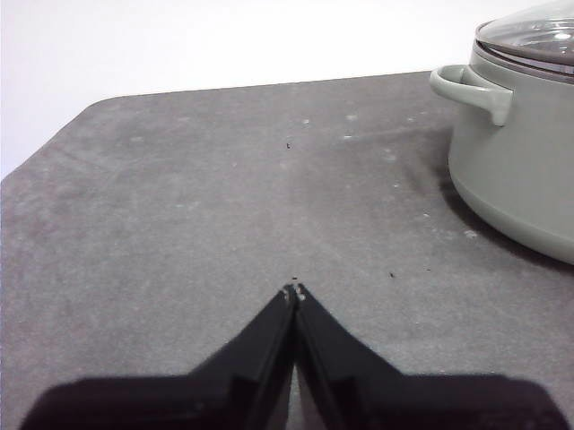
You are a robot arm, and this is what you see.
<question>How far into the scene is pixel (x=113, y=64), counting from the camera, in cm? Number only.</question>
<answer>70.7</answer>
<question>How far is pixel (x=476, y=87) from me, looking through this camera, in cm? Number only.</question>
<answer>27.5</answer>
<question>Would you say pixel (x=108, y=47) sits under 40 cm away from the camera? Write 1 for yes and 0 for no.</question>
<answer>0</answer>
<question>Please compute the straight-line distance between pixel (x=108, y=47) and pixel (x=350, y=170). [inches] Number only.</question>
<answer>19.9</answer>
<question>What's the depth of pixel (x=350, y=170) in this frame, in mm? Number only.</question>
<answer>448</answer>
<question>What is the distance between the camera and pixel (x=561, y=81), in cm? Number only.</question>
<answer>23.8</answer>
